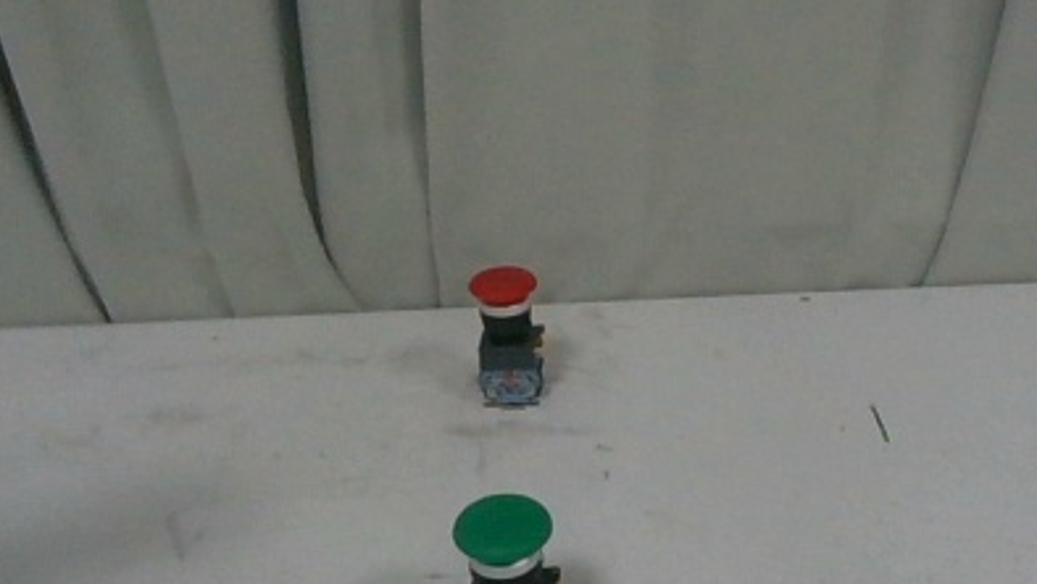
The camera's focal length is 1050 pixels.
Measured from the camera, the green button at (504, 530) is 41 centimeters away.
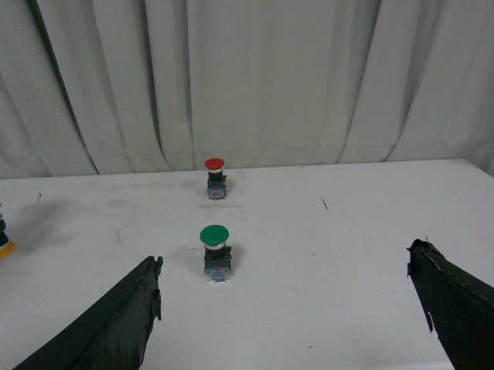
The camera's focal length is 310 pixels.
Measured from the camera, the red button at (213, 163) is 59 centimeters away.
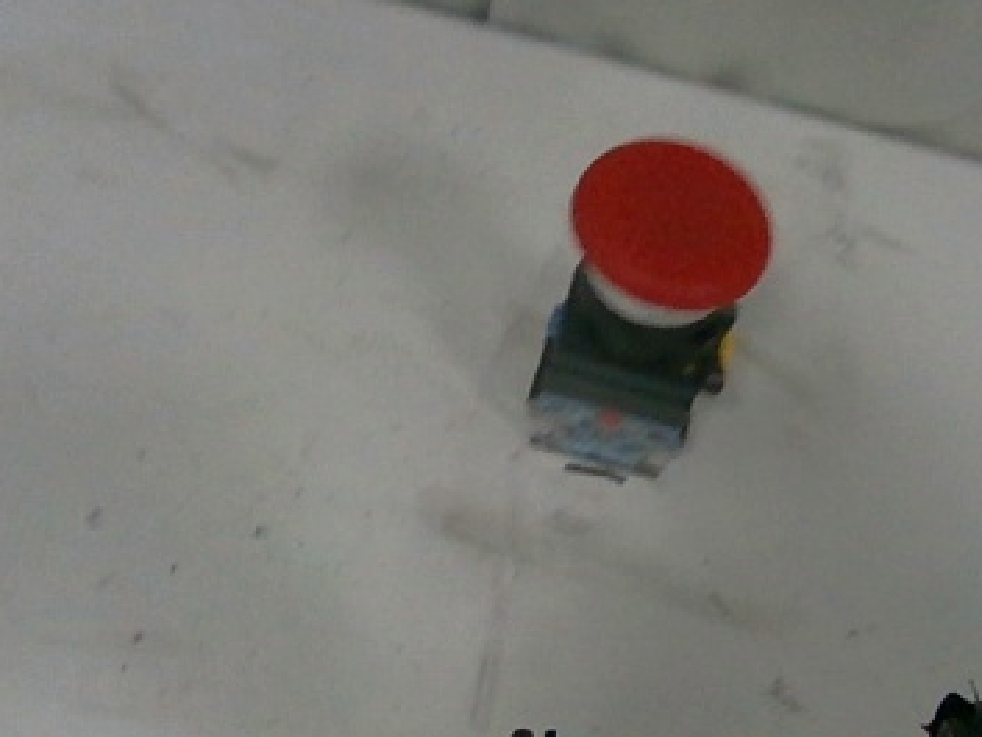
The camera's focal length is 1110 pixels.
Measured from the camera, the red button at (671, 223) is 20 centimeters away.
